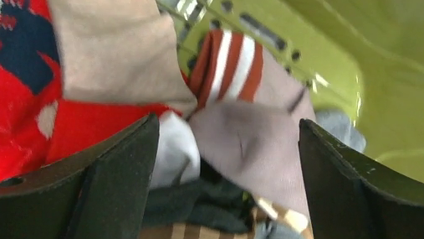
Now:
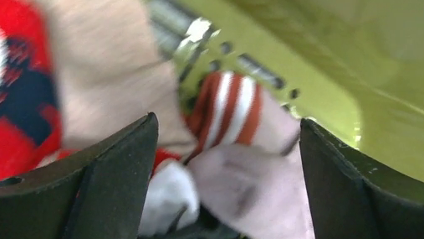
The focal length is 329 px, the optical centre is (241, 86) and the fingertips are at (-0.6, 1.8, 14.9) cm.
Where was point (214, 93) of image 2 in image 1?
[215, 53]
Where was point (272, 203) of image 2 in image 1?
[274, 158]
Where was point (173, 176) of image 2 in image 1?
[175, 130]
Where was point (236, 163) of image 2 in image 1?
[237, 122]
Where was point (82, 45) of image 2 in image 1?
out of view
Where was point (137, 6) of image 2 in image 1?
out of view
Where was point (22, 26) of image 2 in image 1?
out of view
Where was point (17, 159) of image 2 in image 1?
[17, 105]
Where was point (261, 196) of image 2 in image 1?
[263, 152]
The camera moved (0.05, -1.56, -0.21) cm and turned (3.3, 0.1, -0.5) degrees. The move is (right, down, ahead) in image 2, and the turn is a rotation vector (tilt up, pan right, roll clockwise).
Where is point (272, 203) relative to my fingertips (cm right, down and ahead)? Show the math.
In image 1: (274, 158)
Lens distortion: small
With the camera's turn undone = (274, 158) rotated by (-3.3, -0.1, 0.5) degrees = (273, 178)
Parallax in y = 178 - 203 = -25 px
Pixels from centre = 178 - 86 = 92 px
Depth = (focal length * move down - pixels from centre * move ahead) / parallax = (329 * (-1.56) - 92 * (-0.21)) / (-25) = (-513.24 - (-19.32)) / (-25) = -493.92 / (-25) = 19.8 cm
Right of the camera = (x - centre x) * depth / focal length = (272 - 241) * 19.8 / 329 = 1.9 cm
Down from the camera = (y - centre y) * depth / focal length = (203 - 86) * 19.8 / 329 = 7.0 cm
From the fingertips = (right, down, depth) - fingertips = (1.9, 7.0, 19.8) - (-0.6, 1.8, 14.9) = (2.5, 5.2, 4.9) cm
Between the fingers? no
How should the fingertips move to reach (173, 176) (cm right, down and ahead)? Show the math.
In image 1: (175, 130)
Lens distortion: small
With the camera's turn undone = (175, 130) rotated by (-3.3, -0.1, 0.5) degrees = (173, 149)
Parallax in y = 149 - 176 = -27 px
Pixels from centre = 149 - 86 = 63 px
Depth = (focal length * move down - pixels from centre * move ahead) / parallax = (329 * (-1.56) - 63 * (-0.21)) / (-27) = (-513.24 - (-13.23)) / (-27) = -500.01 / (-27) = 18.5 cm
Right of the camera = (x - centre x) * depth / focal length = (173 - 241) * 18.5 / 329 = -3.8 cm
Down from the camera = (y - centre y) * depth / focal length = (176 - 86) * 18.5 / 329 = 5.1 cm
From the fingertips = (right, down, depth) - fingertips = (-3.8, 5.1, 18.5) - (-0.6, 1.8, 14.9) = (-3.2, 3.3, 3.6) cm
Between the fingers? no
